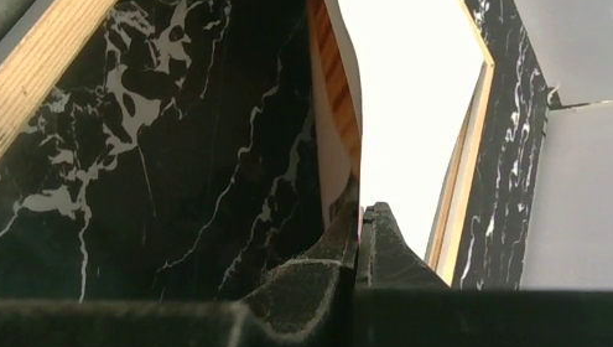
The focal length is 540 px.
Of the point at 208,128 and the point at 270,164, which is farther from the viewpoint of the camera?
the point at 270,164

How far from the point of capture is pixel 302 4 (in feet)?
1.080

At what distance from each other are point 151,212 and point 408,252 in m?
0.168

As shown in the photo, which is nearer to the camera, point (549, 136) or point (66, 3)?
point (66, 3)

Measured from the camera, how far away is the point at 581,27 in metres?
0.671

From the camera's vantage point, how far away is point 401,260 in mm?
96

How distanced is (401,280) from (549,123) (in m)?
0.818

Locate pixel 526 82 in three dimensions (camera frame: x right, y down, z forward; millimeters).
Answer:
(291, -120, 669)

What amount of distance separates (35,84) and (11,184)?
3.8 centimetres

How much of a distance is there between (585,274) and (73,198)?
618 millimetres

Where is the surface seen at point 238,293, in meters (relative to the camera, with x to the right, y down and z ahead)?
(-0.033, 0.060, 0.282)

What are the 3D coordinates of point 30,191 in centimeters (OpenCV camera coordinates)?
(-9.7, 0.6, 21.0)

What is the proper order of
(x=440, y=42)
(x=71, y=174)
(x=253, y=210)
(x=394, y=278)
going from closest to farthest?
(x=394, y=278), (x=71, y=174), (x=253, y=210), (x=440, y=42)

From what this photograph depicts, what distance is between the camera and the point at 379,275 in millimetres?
90

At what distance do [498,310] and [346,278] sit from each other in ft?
0.193

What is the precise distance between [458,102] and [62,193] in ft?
1.219

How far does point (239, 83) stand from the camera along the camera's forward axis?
0.288 meters

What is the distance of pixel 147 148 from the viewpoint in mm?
246

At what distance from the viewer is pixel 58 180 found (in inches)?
8.56

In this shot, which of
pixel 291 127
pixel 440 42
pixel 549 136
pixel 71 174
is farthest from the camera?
pixel 549 136

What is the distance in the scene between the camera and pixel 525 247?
0.629 metres

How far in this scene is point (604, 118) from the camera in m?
0.749

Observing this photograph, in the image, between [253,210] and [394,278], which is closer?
[394,278]
